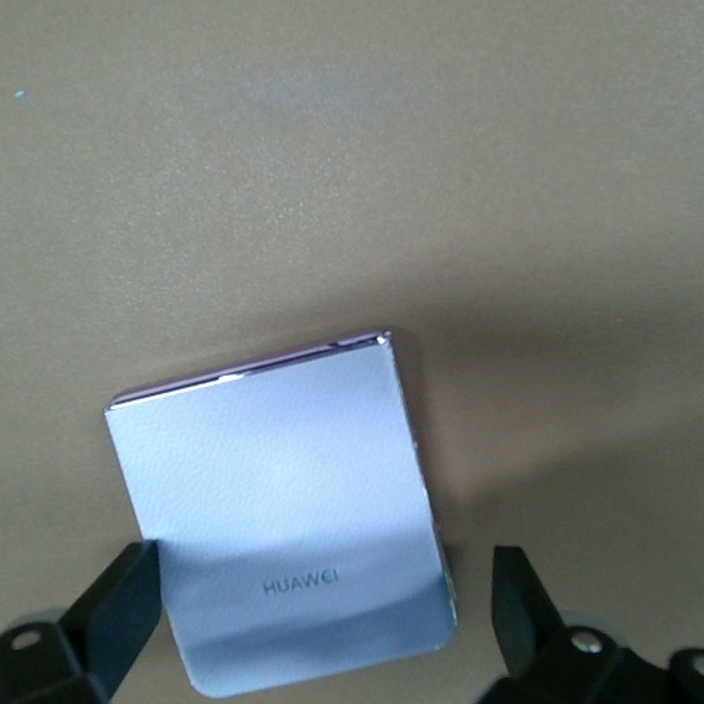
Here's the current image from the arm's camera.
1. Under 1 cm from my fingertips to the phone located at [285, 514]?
nope
